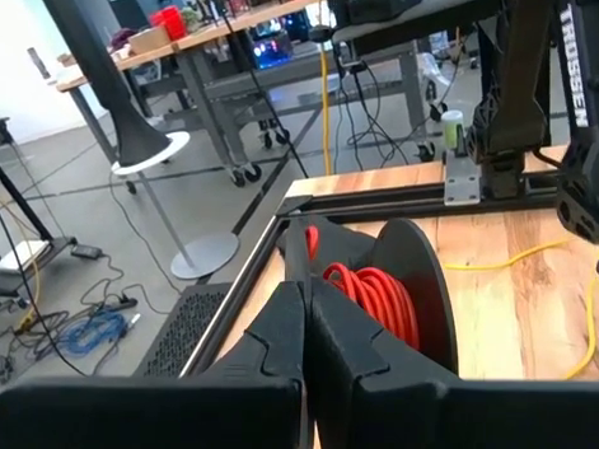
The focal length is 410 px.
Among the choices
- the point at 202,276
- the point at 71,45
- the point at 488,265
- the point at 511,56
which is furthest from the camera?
the point at 202,276

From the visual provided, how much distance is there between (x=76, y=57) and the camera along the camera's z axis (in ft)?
5.171

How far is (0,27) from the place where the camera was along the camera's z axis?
4732 mm

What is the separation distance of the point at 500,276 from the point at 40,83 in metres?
6.208

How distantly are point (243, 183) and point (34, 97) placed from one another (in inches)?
164.07

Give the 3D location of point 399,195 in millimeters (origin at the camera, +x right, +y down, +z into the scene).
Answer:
(168, -49, 714)

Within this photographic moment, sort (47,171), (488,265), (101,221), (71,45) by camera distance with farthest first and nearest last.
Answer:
1. (47,171)
2. (101,221)
3. (71,45)
4. (488,265)

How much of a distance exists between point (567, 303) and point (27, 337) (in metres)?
2.415

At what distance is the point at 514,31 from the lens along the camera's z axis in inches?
17.91

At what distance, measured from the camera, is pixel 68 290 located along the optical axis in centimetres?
233.7

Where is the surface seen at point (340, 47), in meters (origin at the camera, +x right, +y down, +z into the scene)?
(0.090, -0.400, 0.943)

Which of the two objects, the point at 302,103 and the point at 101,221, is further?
the point at 101,221

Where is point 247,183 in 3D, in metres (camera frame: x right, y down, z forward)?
(-0.360, -0.275, 2.787)

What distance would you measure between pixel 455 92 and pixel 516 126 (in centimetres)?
261.1

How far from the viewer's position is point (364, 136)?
254.0 centimetres

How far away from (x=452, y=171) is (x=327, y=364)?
692 mm

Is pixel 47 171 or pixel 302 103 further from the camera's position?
pixel 47 171

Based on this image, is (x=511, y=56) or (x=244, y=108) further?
(x=244, y=108)

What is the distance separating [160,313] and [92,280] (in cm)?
73.6

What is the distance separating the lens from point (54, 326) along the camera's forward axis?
6.788ft

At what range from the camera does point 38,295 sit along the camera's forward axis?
2.381 meters

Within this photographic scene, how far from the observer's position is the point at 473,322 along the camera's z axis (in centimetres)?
48.4

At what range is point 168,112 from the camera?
350.0 centimetres
